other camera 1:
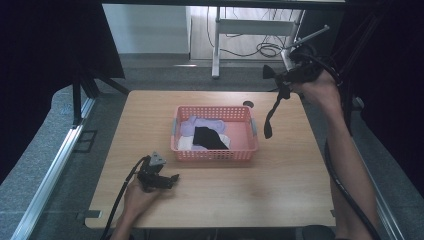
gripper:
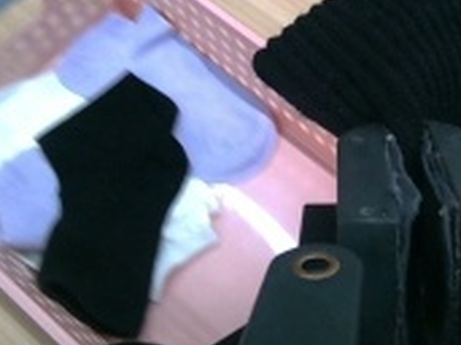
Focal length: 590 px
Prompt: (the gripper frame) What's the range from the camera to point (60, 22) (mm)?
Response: 474 mm

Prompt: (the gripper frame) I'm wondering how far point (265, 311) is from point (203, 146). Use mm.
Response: 388 mm

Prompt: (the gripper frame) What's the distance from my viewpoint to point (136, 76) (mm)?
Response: 466 mm

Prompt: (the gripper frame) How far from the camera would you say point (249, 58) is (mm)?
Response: 413 mm

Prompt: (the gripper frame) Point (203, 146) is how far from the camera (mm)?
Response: 450 mm

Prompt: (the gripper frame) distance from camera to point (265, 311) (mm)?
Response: 64 mm

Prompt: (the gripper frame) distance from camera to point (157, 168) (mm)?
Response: 437 mm

